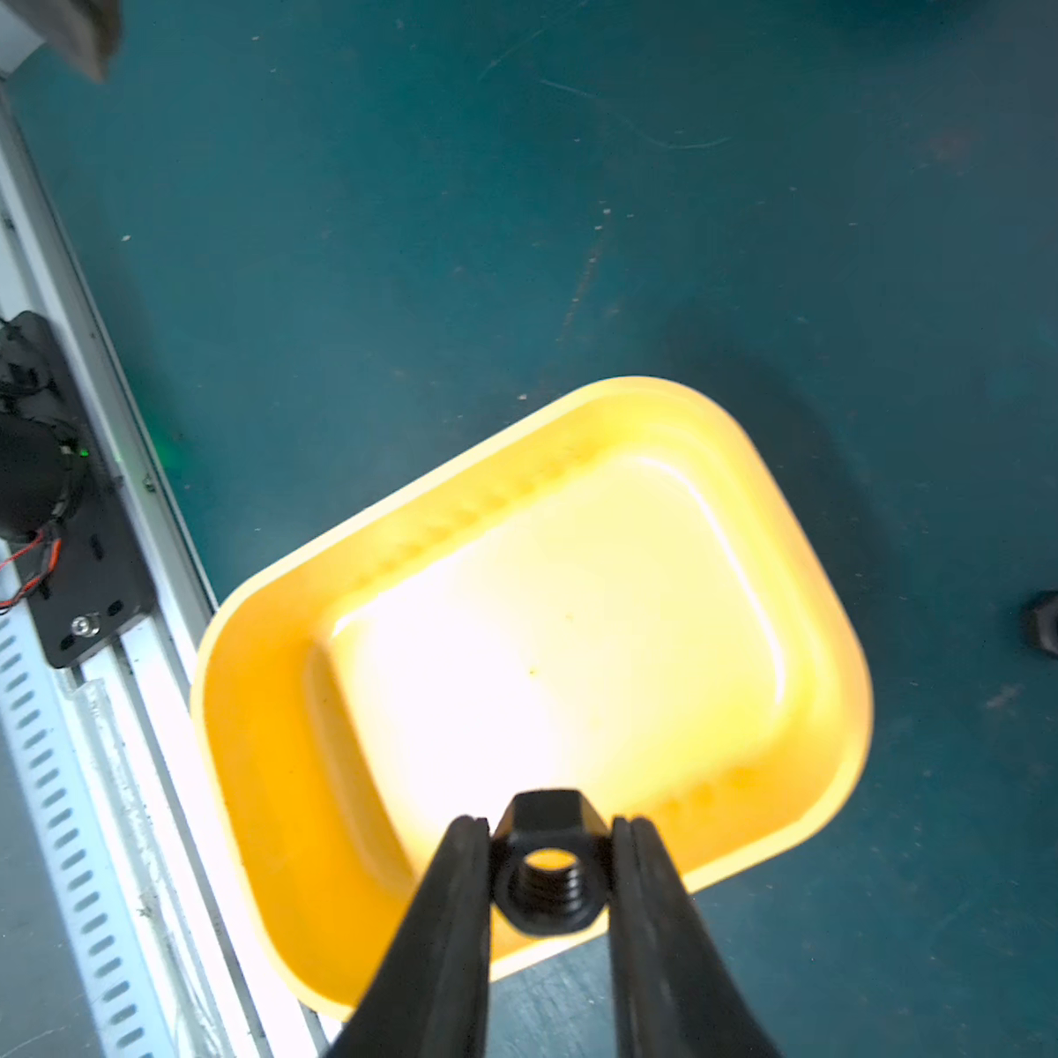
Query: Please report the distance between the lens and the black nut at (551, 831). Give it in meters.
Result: 0.085 m.
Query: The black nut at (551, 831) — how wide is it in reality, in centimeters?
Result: 1.6 cm.
